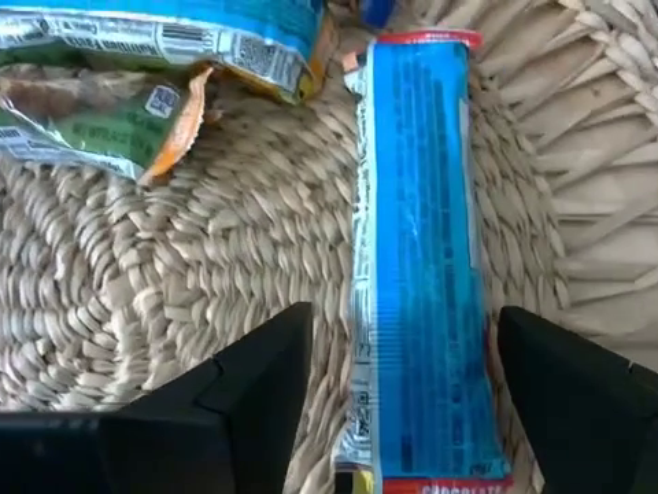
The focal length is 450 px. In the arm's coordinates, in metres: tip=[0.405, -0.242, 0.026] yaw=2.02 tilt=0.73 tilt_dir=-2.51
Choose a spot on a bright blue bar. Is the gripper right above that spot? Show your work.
Bright blue bar: pixel (413, 247)
Spot straight below the gripper: (415, 328)
Gap right in the image ≈ 0.001 m
Gap up in the image ≈ 0.017 m
Image right, in the arm's axes = (cos(yaw), sin(yaw)) = (cos(2.02), sin(2.02)) = (-0.434, 0.901)
Image up, in the arm's axes = (-sin(yaw), cos(yaw)) = (-0.901, -0.434)
Move = gap right * image right + gap up * image up = 0.001 * (-0.434, 0.901) + 0.017 * (-0.901, -0.434) = (-0.016, -0.006) m
New position = tip + move = (0.405, -0.242) + (-0.016, -0.006) = (0.389, -0.248) m
Distance to move = sqrt((-0.016)^2 + (-0.006)^2) = 0.017 m
Lined up (within 0.02 m)? 0.017 < 0.02, so yes
